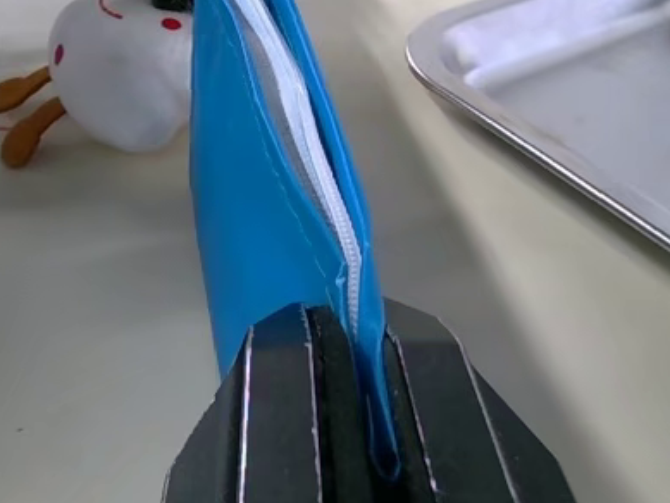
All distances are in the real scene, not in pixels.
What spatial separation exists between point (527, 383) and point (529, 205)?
74 mm

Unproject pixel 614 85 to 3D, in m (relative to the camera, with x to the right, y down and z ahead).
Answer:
(0.113, -0.068, 0.292)

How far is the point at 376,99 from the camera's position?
279mm

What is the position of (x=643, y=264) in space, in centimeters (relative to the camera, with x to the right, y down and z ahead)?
(9.1, 0.4, 21.2)

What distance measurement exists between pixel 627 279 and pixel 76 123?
0.19 meters

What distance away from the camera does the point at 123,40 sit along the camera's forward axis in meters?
0.22

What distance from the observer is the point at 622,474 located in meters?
0.16

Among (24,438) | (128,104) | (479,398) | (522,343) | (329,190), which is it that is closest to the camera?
(479,398)

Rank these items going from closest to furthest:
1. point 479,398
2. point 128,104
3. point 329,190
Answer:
point 479,398
point 329,190
point 128,104

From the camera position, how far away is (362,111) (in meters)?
0.27

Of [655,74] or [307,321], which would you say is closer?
[307,321]

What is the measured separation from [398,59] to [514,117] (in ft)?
0.27

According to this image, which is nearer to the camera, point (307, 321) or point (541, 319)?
point (307, 321)

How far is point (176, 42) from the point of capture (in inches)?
8.92

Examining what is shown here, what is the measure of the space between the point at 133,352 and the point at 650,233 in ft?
0.49

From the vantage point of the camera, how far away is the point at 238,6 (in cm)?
14.8

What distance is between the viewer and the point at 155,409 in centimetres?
16.6

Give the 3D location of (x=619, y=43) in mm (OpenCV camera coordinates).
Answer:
(126, -92, 318)

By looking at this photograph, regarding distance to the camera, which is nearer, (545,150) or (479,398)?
(479,398)

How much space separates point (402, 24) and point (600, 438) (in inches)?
8.97

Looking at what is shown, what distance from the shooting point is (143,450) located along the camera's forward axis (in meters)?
0.16

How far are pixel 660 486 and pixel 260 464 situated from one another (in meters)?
0.13

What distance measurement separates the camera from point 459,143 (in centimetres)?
25.7
